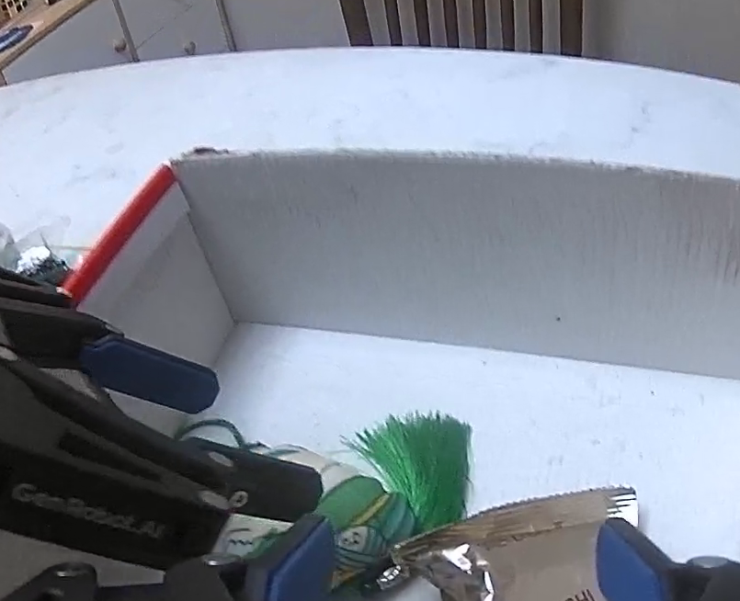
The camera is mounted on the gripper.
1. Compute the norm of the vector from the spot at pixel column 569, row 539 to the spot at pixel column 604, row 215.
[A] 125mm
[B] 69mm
A
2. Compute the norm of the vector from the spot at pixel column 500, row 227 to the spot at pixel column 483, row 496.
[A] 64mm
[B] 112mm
B
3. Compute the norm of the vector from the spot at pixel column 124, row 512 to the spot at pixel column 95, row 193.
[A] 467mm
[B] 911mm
A
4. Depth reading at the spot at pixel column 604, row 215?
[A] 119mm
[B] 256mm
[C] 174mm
B
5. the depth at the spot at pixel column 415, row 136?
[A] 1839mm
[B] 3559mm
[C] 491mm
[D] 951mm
C
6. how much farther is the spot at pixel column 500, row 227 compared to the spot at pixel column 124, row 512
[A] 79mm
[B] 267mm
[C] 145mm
C
